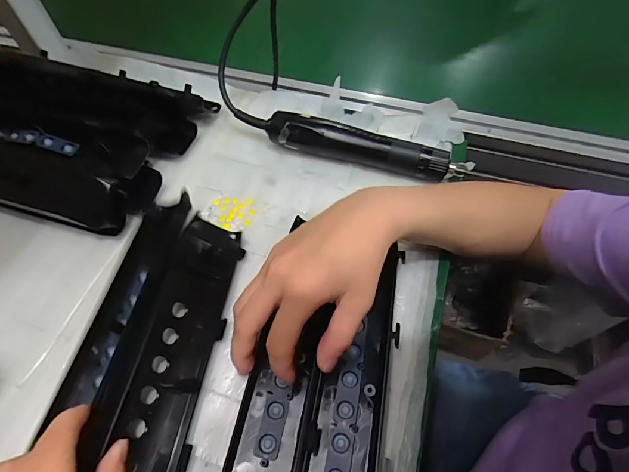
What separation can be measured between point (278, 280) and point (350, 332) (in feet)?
0.197

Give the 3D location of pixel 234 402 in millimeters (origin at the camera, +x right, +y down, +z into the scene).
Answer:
(-62, 128, 285)

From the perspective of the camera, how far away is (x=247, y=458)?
10.17 inches

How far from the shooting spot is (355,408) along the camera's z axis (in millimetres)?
275

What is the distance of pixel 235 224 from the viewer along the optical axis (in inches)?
14.64

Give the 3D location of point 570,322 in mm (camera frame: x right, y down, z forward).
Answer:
(665, 224, 945)

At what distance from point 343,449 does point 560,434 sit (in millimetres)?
172

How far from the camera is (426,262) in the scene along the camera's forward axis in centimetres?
35.1

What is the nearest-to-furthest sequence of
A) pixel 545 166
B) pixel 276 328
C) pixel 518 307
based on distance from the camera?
1. pixel 276 328
2. pixel 545 166
3. pixel 518 307

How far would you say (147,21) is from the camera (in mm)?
1227

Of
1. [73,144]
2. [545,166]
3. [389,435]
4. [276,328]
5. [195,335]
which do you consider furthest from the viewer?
[545,166]

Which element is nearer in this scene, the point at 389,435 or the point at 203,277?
the point at 389,435

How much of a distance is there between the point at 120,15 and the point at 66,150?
3.680ft

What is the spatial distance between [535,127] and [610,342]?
33.81 inches

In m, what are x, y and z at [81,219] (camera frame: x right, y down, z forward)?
(-0.231, -0.017, 0.371)

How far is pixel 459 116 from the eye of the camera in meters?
0.454

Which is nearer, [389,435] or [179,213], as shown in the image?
[389,435]

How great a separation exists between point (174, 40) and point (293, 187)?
1.151m

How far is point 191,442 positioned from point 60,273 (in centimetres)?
20.2

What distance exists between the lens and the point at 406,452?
267 mm

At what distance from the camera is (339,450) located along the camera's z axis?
10.21 inches

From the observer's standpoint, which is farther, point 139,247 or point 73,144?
point 73,144

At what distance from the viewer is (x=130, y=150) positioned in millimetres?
370
